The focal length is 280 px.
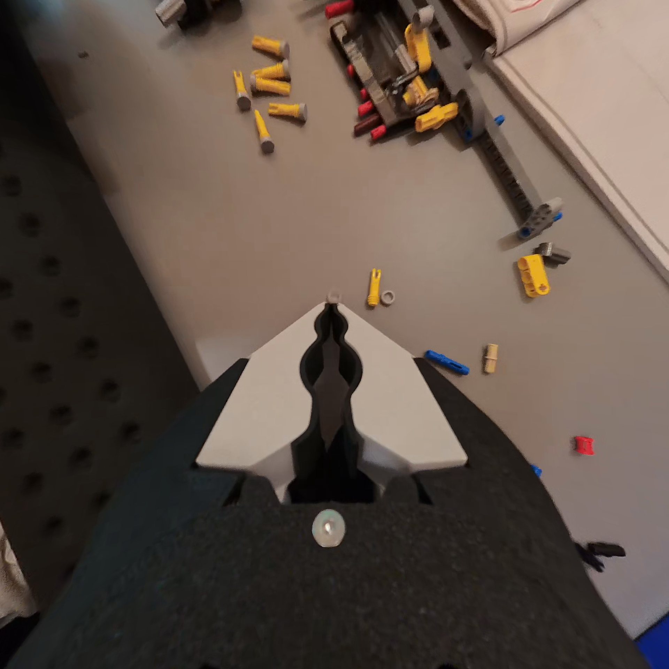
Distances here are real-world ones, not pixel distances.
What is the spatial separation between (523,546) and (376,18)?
245 millimetres

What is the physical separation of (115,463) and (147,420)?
2.3 centimetres

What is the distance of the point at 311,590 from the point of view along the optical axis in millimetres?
43

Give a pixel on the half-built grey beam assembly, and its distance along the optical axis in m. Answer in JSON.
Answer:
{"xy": [409, 83], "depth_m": 0.159}

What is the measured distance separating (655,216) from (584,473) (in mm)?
151

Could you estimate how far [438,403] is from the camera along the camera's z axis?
0.079 m

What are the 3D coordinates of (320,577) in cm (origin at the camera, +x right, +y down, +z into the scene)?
(-0.2, 3.8, 4.4)

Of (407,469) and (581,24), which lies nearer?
(407,469)

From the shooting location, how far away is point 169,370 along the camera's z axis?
0.135 metres

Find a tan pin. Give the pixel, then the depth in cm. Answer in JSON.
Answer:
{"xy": [490, 358], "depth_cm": 15.1}

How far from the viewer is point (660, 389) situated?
157 mm

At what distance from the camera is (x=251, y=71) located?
0.537 ft

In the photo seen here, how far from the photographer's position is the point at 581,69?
0.165 meters

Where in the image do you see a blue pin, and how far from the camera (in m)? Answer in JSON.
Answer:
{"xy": [447, 362], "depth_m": 0.150}

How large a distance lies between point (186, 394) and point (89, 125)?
0.162m

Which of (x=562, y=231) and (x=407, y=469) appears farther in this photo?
(x=562, y=231)

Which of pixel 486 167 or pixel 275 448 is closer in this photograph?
pixel 275 448

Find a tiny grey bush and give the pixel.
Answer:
[333,296]

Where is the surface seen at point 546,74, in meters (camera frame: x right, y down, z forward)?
(0.124, -0.152, 0.164)

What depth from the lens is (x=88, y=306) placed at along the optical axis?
0.428ft

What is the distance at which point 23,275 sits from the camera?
5.12 inches
